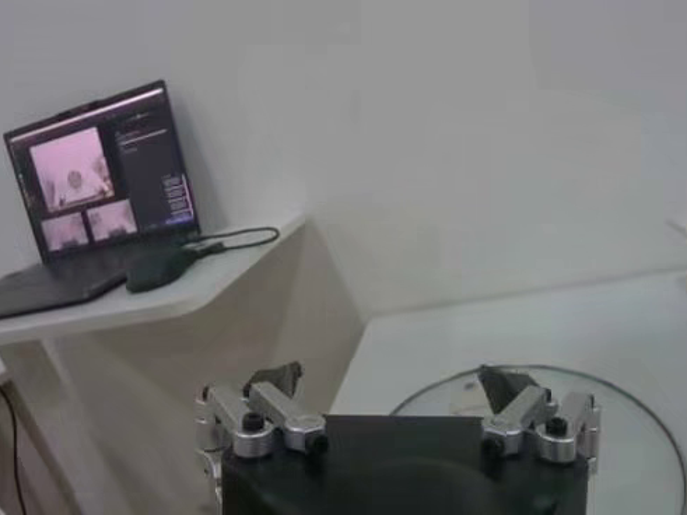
Which is farther away in this picture, the surface at (x=311, y=398) or the surface at (x=679, y=130)? surface at (x=311, y=398)
Is the surface at (x=501, y=48) out past 40 cm from the camera? Yes.
Tell me: the surface at (x=260, y=301) or the surface at (x=637, y=32), which is nearer the camera? surface at (x=637, y=32)
Give me the range from the camera to the surface at (x=537, y=125). (Unit: cm) Round it. Just the number. 64
I need the actual distance from the surface at (x=637, y=32) to the surface at (x=501, y=48), not the on-screen one. (Unit: cm) Round it. Just the number. 17
How far is the surface at (x=529, y=267) from me, looking through this camera? (Unit: cm) Round it. Just the number. 70
